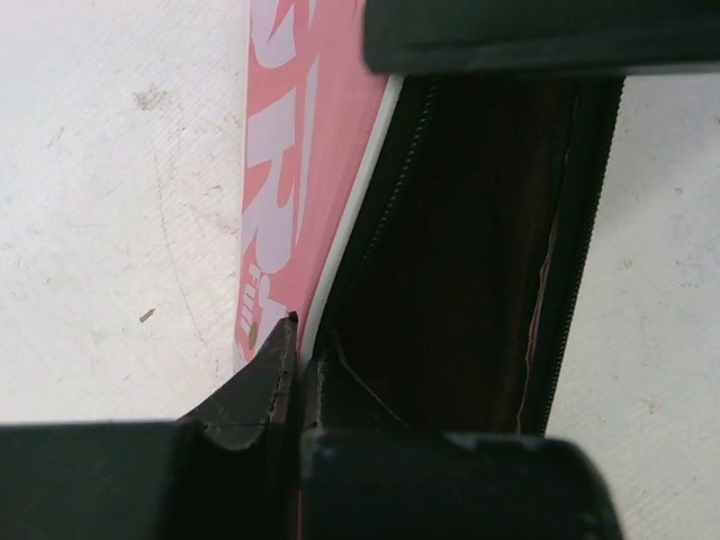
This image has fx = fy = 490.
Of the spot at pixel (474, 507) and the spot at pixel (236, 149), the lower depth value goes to the spot at pixel (474, 507).
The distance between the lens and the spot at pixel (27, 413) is 30.3cm.
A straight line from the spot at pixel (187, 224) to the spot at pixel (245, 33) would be 11.3cm long.
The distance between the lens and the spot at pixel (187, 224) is 28.3cm.
